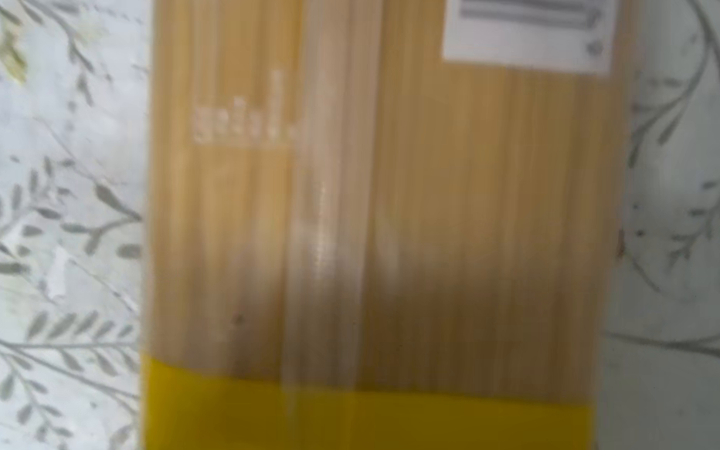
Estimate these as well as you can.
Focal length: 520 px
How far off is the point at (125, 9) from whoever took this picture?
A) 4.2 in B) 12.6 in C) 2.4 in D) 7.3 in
A
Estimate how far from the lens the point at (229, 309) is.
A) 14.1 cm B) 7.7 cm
B
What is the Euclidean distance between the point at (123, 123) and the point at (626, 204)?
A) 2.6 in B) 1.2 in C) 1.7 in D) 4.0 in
D
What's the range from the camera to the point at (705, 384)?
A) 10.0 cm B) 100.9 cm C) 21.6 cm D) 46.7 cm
A
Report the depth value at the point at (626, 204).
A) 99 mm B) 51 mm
A
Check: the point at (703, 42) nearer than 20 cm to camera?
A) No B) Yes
B
